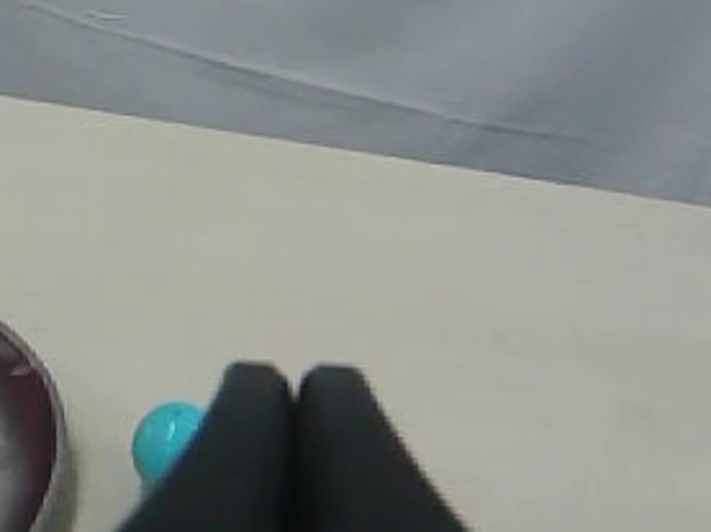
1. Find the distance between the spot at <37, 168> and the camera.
66.2 centimeters
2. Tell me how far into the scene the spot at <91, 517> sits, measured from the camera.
43.4 centimeters
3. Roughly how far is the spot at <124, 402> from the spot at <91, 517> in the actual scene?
6.4 centimeters
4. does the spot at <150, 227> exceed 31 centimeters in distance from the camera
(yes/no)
Yes
